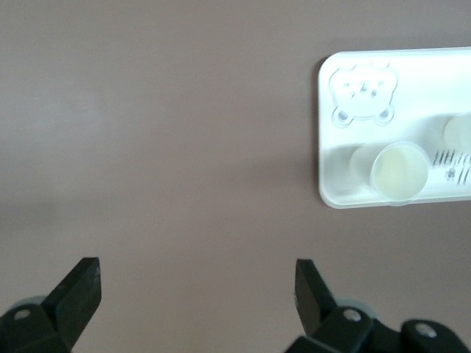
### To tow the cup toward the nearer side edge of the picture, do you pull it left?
No

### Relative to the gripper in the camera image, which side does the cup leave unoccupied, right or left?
Left

